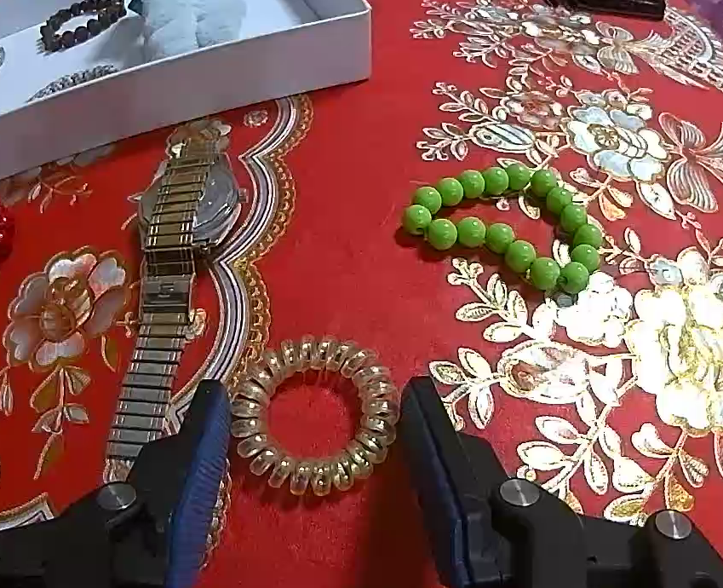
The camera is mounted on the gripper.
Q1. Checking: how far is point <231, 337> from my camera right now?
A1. 0.146 metres

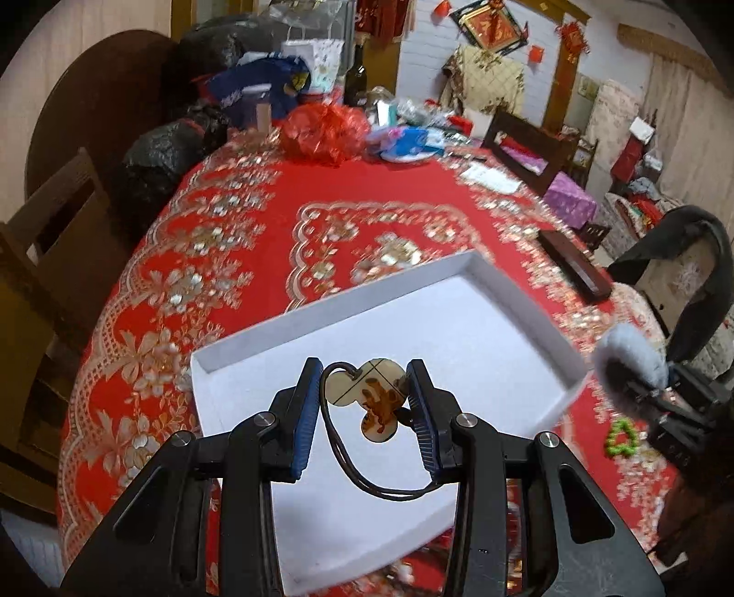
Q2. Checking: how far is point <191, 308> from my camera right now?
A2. 0.284 metres

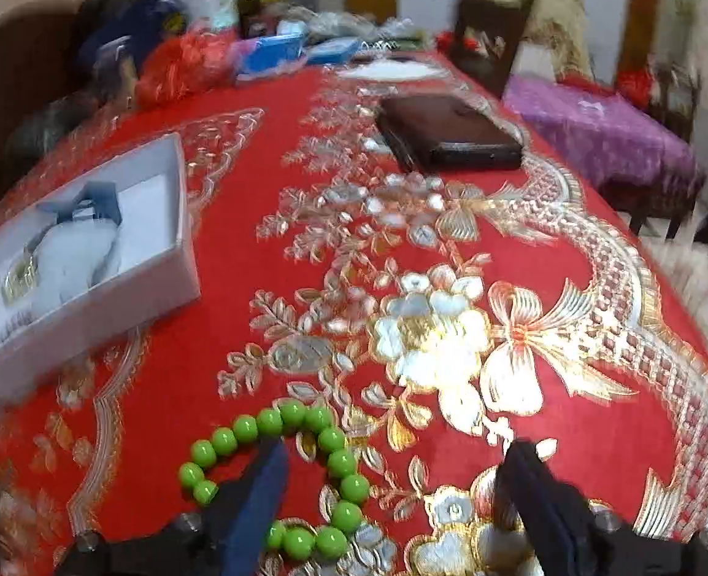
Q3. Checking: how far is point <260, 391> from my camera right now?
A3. 0.141 metres

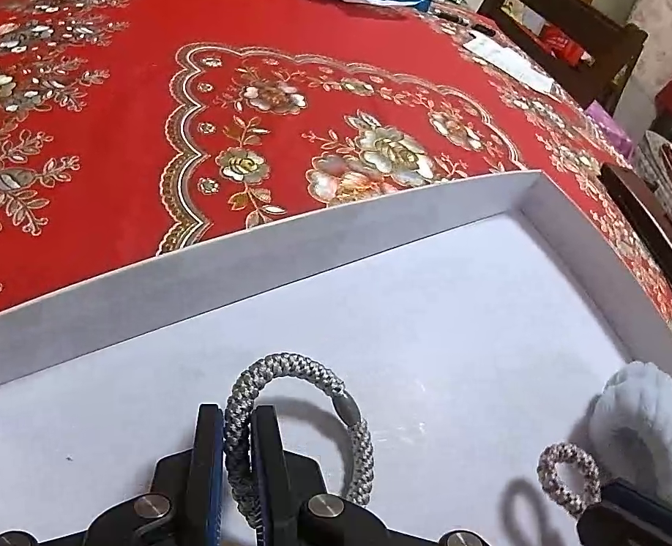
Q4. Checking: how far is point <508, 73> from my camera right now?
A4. 0.528 metres

